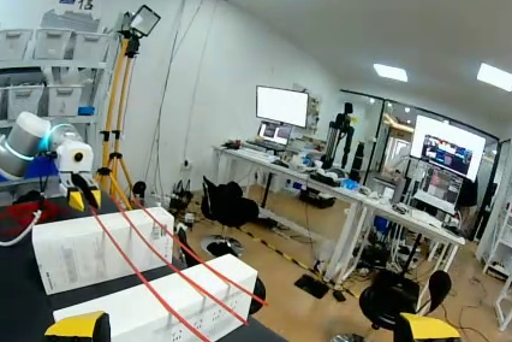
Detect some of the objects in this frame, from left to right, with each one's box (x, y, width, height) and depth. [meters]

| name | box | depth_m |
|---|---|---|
| white cardboard box | [32, 207, 141, 87] | 0.344 |
| black swivel chair | [177, 226, 90, 90] | 1.057 |
| black swivel chair | [201, 177, 59, 79] | 1.936 |
| white desk | [214, 147, 251, 136] | 1.666 |
| computer monitor | [256, 86, 53, 42] | 2.428 |
| computer monitor | [258, 122, 34, 24] | 2.558 |
| computer monitor | [410, 116, 76, 65] | 1.426 |

